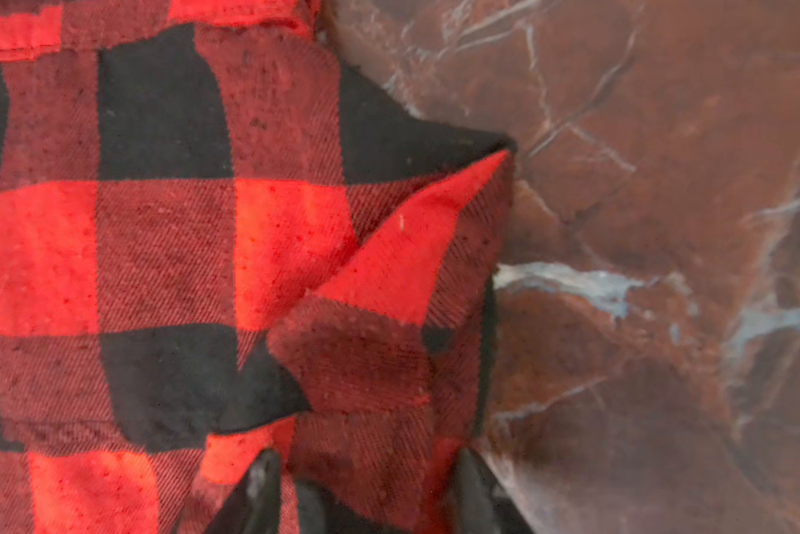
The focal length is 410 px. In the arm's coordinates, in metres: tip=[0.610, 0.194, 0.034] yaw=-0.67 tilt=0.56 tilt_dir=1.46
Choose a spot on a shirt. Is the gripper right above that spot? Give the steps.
Shirt: at (162, 247)
Where the gripper would land: (357, 467)
Gap right in the image ≈ -0.055 m
Gap up in the image ≈ 0.047 m
Image right, in the arm's axes = (cos(yaw), sin(yaw)) = (cos(-0.67), sin(-0.67)) = (0.784, -0.621)
Image up, in the arm's axes = (-sin(yaw), cos(yaw)) = (0.621, 0.784)
Move = gap right × image right + gap up × image up = -0.055 × (0.784, -0.621) + 0.047 × (0.621, 0.784) = (-0.014, 0.071) m
New position = tip + move = (0.610, 0.194) + (-0.014, 0.071) = (0.596, 0.265) m
Distance to move = √((-0.014)² + 0.071²) = 0.072 m
Lined up (within 0.02 m)? 0.072 ≥ 0.02, so no
